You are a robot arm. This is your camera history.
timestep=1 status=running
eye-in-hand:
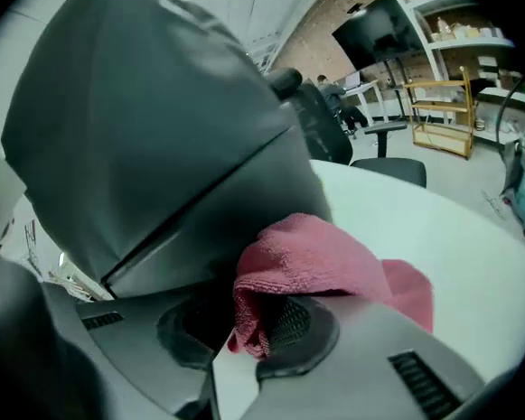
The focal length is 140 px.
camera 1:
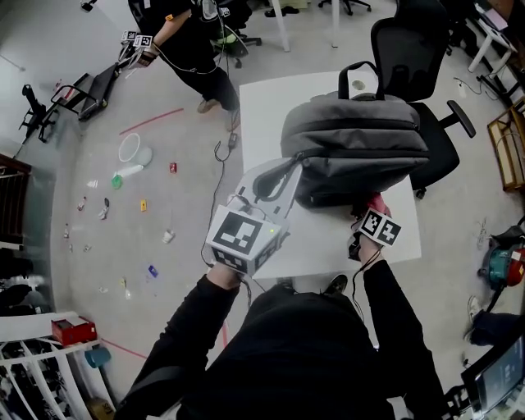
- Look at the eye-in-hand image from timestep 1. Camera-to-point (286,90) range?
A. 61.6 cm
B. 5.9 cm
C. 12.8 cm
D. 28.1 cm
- A
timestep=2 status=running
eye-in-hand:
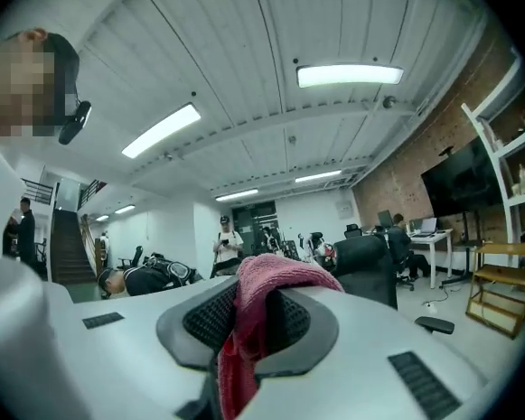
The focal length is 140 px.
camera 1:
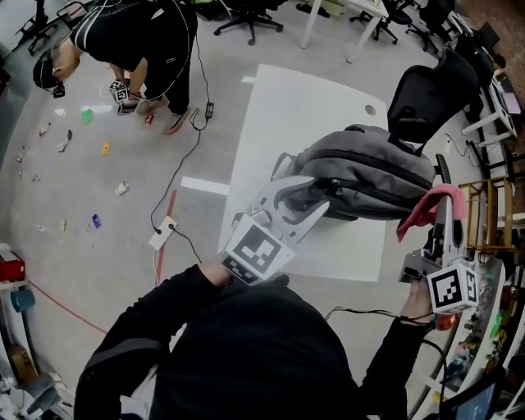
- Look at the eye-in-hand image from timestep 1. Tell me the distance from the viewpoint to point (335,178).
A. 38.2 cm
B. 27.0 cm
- B
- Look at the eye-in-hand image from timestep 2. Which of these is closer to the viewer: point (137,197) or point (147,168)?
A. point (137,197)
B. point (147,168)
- B
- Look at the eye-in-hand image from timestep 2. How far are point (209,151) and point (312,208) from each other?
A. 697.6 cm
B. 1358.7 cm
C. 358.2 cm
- C
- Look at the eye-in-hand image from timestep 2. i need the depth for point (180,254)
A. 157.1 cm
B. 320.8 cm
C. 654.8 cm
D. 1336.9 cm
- B
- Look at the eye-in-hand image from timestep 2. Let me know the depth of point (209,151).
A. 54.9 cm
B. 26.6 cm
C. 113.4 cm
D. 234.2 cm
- D
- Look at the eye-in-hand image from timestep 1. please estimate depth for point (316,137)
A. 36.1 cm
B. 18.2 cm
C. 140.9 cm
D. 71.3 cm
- D
